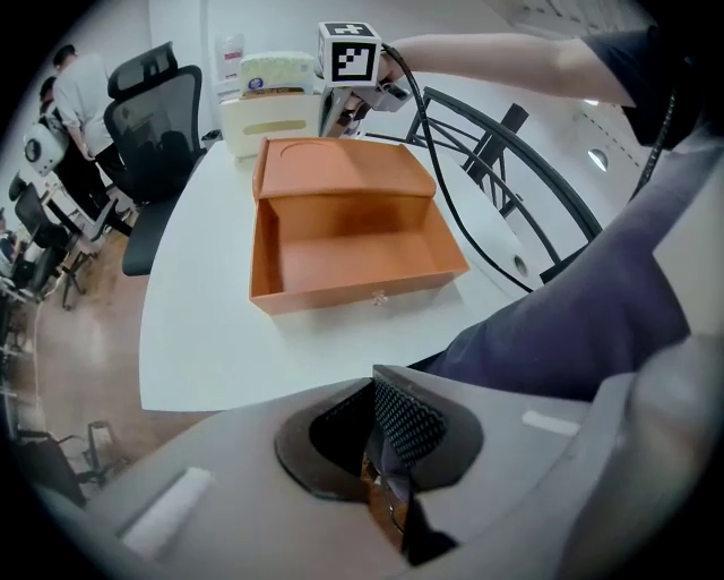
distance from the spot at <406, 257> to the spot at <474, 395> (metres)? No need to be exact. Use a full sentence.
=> The spot at <406, 257> and the spot at <474, 395> are 0.22 m apart.
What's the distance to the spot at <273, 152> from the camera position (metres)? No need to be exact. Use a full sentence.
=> The distance from the camera to the spot at <273, 152> is 0.19 m.
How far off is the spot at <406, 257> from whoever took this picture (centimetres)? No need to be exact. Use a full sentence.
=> Along the camera's viewing axis, the spot at <406, 257> is 26 cm out.
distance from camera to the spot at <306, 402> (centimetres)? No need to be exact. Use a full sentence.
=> The distance from the camera to the spot at <306, 402> is 7 cm.
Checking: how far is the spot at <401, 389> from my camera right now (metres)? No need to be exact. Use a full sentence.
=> Seen from the camera, the spot at <401, 389> lies at a depth of 0.08 m.
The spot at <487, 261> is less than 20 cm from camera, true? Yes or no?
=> no
